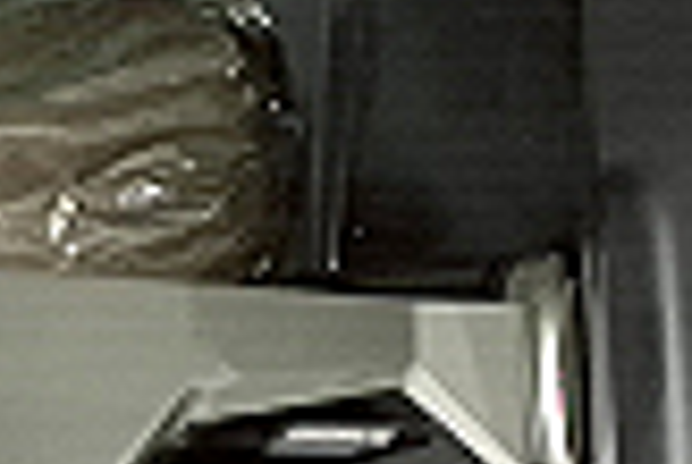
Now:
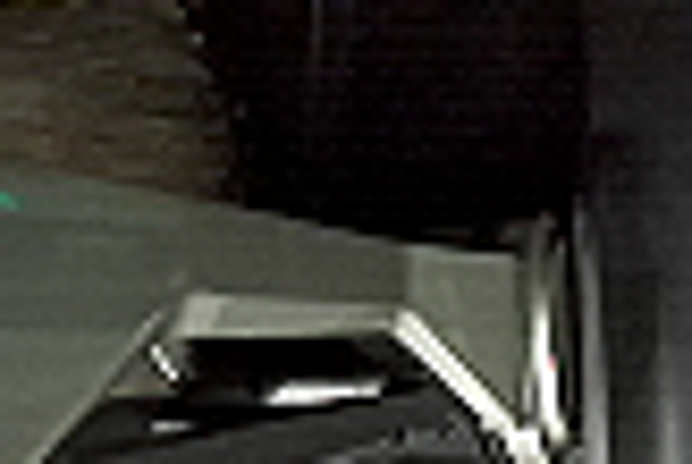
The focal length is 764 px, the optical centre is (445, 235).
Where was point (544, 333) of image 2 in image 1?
[552, 375]
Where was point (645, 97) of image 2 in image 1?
[652, 133]
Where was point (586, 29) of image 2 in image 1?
[592, 65]
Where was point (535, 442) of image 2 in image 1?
out of view
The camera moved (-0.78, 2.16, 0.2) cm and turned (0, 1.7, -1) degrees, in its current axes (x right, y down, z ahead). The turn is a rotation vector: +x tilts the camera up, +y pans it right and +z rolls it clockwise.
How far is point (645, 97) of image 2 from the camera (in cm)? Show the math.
Same point in image 1: (652, 133)
Lens distortion: small
With the camera's turn undone = (652, 133) rotated by (0, -1.7, 1) degrees = (630, 137)
Disparity in y = 137 − 97 = 40 px
Pixels from centre = 137 − 235 = -98 px
Depth = (focal length × move down − pixels from centre × move ahead) / disparity = (764 × 2.16 − (-98) × 0.2) / 40 = (1650.24 − (-19.6)) / 40 = 1669.84 / 40 = 41.7 cm
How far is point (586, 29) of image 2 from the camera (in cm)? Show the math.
Same point in image 1: (592, 65)
Lens distortion: small
With the camera's turn undone = (592, 65) rotated by (0, -1.7, 1) degrees = (572, 68)
Disparity in y = 68 − 29 = 39 px
Pixels from centre = 68 − 235 = -167 px
Depth = (focal length × move down − pixels from centre × move ahead) / disparity = (764 × 2.16 − (-167) × 0.2) / 39 = (1650.24 − (-33.4)) / 39 = 1683.64 / 39 = 43.2 cm
